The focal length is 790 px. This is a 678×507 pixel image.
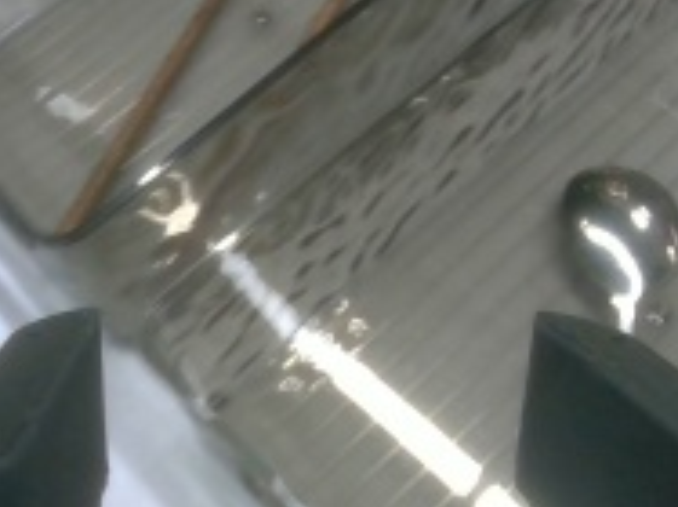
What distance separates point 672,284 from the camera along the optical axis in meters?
0.26

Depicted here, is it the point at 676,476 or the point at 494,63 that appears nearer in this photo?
the point at 676,476

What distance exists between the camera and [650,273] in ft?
0.86

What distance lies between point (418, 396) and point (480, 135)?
8.6cm

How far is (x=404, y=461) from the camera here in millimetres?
236

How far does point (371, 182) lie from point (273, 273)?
38 millimetres

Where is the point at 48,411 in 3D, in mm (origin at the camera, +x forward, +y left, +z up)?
(74, 29, -16)

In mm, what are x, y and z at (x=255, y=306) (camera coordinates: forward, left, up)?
(220, 24, -15)

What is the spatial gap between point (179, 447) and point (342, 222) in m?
0.09

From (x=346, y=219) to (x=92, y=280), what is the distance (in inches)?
2.88

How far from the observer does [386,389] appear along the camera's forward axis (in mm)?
247

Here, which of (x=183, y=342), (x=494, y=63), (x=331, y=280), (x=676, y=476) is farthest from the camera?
(x=331, y=280)

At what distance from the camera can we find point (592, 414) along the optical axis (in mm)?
89

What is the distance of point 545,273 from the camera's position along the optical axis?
0.869ft

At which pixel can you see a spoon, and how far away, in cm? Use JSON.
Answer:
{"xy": [621, 240], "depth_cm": 26.6}

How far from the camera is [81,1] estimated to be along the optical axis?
12.77 inches

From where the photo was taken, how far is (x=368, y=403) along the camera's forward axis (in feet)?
0.80
